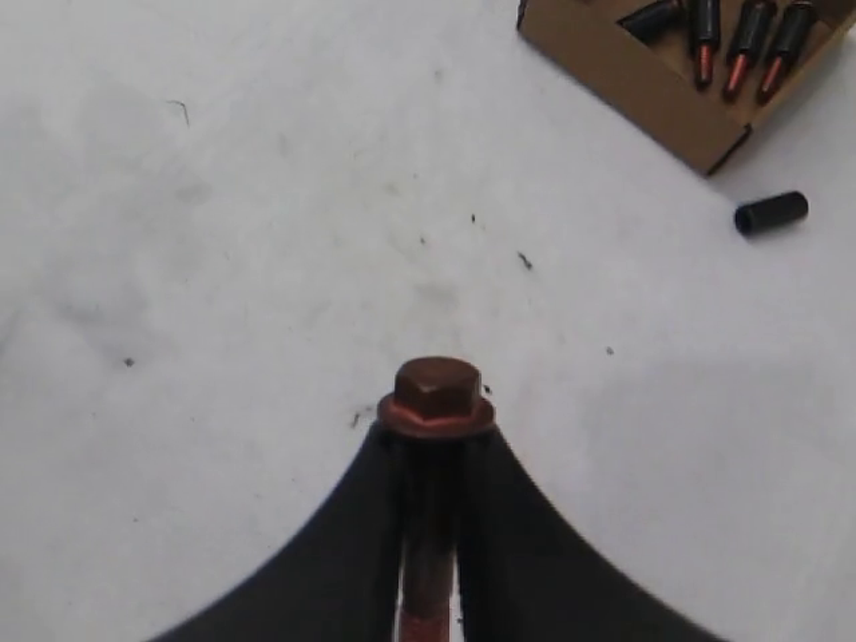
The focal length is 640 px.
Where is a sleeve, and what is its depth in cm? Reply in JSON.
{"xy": [773, 211], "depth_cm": 35.4}
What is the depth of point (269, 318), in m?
0.328
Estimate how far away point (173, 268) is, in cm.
33.3
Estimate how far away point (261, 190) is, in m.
0.351
